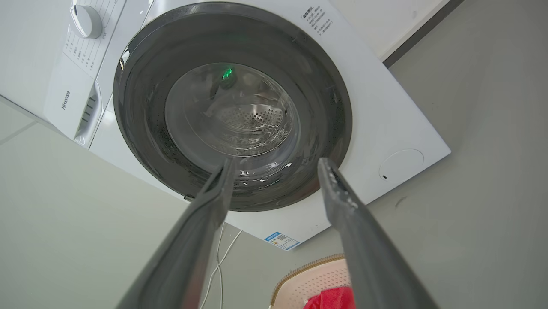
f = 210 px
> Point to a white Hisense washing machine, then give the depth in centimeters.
(385, 124), 47.4 centimetres
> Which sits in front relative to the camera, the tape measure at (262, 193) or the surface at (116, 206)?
I don't see any tape measure in this image.
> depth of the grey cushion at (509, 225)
This image doesn't seem to have a grey cushion in it.
